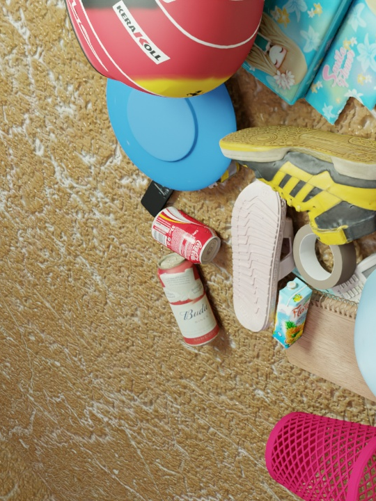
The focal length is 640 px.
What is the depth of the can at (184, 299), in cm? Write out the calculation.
Edges: (169, 254), (206, 344)
Real size across the line of sight: about 17.2 cm
Size in pixels = sqrt((206 - 169)^2 + (344 - 254)^2) = 97 px
Distance = focal length * real size / size in pixels = 640 * 17.2 / 97 = 113.5 cm
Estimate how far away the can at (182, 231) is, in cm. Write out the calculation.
Edges: (154, 218), (216, 254)
Real size across the line of sight: about 11.7 cm
Size in pixels = sqrt((216 - 154)^2 + (254 - 218)^2) = 72 px
Distance = focal length * real size / size in pixels = 640 * 11.7 / 72 = 104.0 cm
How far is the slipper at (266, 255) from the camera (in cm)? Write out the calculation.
Edges: (257, 179), (261, 331)
Real size across the line of sight: about 22.6 cm
Size in pixels = sqrt((261 - 257)^2 + (331 - 179)^2) = 152 px
Distance = focal length * real size / size in pixels = 640 * 22.6 / 152 = 95.2 cm
